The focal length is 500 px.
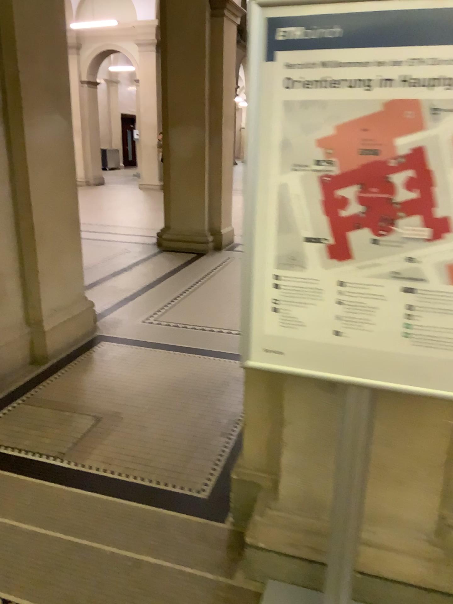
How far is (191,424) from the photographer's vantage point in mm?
2793

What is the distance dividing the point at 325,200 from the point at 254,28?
1.33 ft

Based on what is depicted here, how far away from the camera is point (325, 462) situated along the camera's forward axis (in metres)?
1.69

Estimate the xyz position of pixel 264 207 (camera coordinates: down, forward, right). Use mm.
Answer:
(-211, 1205, 93)

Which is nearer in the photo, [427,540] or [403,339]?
[403,339]

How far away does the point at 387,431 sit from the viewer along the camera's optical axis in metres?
1.59

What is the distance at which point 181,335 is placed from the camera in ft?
13.3

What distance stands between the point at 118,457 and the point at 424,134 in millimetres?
2070

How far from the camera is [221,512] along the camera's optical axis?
2.13 meters

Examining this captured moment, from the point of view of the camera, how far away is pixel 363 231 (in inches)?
44.7

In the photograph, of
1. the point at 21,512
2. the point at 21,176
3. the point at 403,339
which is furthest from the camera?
the point at 21,176

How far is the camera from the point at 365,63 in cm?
104

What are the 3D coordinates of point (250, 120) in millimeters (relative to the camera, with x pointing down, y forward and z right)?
(-402, 1152, 56)

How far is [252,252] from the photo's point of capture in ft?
4.10

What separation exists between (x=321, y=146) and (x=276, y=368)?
0.56 meters

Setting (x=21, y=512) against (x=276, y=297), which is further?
(x=21, y=512)

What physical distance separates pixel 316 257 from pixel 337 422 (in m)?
0.66

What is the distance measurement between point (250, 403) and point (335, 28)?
1.28m

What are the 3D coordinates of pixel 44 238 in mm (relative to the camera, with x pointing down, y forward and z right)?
(-388, 3412, -1231)

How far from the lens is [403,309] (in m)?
1.16

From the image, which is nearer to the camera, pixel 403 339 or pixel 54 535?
pixel 403 339

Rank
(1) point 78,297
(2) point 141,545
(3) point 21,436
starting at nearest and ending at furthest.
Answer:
(2) point 141,545
(3) point 21,436
(1) point 78,297

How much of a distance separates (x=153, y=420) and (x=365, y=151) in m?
2.14
